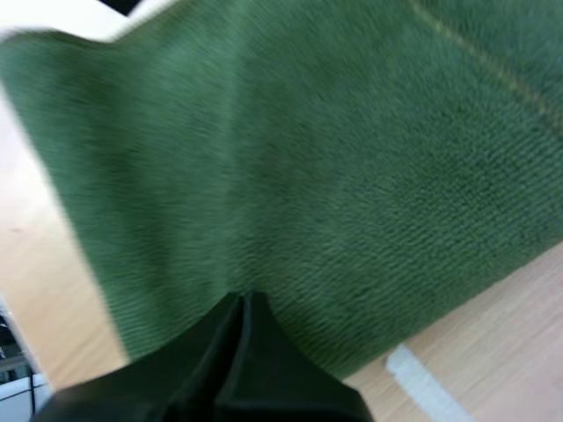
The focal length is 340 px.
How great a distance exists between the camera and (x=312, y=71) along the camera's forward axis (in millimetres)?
143

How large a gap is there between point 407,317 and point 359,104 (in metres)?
0.084

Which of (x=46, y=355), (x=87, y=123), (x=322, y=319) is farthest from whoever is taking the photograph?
(x=46, y=355)

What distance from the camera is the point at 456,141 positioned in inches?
4.90

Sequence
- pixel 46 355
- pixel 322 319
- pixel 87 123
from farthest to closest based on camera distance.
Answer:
1. pixel 46 355
2. pixel 87 123
3. pixel 322 319

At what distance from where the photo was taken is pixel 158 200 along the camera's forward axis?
0.146 m

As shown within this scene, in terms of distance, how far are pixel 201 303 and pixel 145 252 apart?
0.033m

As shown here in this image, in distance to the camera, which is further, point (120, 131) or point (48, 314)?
point (48, 314)

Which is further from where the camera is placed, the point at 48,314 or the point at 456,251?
the point at 48,314

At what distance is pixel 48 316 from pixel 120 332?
0.403 ft

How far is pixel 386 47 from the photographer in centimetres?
13.8

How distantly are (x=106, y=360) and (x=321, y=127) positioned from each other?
17.0 centimetres

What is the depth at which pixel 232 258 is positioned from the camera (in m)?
0.127

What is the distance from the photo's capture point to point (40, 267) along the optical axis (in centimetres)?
21.1

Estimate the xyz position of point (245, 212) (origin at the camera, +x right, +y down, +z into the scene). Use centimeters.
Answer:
(-1.5, -0.1, 13.3)

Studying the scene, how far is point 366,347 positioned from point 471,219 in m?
0.058

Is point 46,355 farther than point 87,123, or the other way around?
point 46,355

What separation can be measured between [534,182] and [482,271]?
0.036 meters

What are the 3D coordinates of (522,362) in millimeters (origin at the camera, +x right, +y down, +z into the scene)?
(92, 58, 131)

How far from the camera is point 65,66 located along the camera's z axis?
15.0 cm

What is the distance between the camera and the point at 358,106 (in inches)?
5.40

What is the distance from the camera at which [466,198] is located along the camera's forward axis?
0.120 metres

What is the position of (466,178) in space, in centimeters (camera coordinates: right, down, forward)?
(6.5, -1.3, 12.2)
